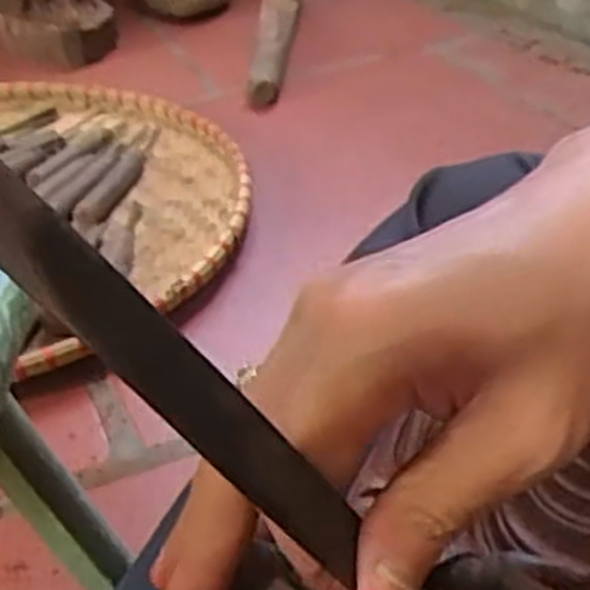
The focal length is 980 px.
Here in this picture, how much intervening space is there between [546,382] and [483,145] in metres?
0.736

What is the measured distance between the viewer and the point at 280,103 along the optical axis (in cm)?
96.1

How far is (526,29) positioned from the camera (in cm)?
111.9

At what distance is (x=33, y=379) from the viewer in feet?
2.048

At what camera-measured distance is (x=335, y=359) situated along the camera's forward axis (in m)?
0.204

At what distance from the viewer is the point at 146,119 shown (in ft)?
3.085

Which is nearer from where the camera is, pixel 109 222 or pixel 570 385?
pixel 570 385

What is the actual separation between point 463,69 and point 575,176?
835 mm

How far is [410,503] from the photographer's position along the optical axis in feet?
0.713

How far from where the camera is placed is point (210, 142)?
0.885 metres

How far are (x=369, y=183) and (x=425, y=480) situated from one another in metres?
0.647

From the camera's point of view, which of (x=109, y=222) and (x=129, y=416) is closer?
(x=129, y=416)

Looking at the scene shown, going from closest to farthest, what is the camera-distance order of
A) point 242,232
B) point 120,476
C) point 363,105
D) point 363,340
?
point 363,340, point 120,476, point 242,232, point 363,105

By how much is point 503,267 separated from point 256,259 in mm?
541

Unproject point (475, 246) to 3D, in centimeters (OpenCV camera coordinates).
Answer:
(4.0, -1.1, 21.8)

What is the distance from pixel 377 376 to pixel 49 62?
0.983 metres

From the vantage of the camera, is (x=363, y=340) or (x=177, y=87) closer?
(x=363, y=340)

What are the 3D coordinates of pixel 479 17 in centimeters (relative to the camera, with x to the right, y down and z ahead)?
(22.1, -33.2, 117.6)

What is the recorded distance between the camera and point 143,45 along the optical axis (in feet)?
3.563

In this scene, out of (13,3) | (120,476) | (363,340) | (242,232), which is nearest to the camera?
(363,340)

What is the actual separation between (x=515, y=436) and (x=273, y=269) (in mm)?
535

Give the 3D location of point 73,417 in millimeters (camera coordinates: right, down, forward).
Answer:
(-140, 78, 615)

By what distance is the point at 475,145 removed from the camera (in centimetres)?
91.7
